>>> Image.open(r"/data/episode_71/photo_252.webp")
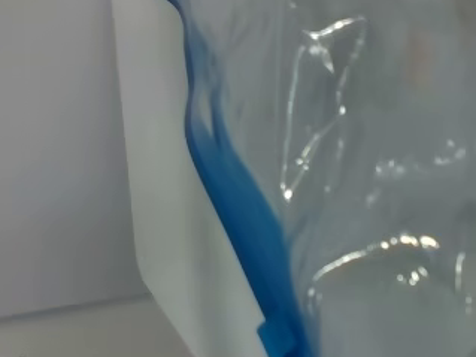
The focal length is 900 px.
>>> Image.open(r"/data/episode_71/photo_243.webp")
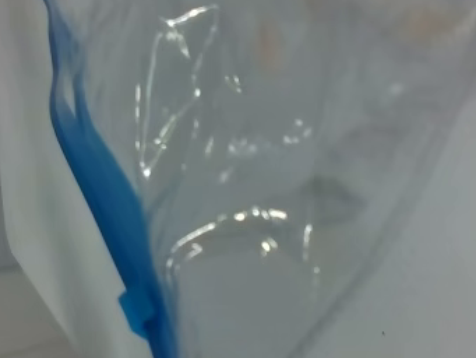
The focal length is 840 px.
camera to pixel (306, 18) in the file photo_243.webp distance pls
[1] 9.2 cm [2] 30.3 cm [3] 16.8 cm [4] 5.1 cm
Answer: [2]
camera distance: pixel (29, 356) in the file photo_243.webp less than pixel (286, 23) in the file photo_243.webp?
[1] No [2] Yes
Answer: [1]
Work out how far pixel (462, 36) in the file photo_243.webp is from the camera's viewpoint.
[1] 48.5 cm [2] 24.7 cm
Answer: [2]
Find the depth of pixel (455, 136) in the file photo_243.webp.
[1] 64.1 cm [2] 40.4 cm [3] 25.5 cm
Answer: [3]
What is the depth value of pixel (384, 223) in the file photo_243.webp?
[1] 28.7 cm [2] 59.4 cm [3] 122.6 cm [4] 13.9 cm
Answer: [1]
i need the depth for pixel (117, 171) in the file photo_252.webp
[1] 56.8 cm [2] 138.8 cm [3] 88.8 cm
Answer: [3]
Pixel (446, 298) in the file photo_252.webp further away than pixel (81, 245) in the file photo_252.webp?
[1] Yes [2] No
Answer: [2]
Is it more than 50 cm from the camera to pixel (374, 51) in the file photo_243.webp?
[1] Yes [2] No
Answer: [2]
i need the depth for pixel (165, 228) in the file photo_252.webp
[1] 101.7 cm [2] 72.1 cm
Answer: [2]
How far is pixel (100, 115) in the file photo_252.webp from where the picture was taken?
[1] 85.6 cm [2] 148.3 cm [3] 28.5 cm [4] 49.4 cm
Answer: [1]
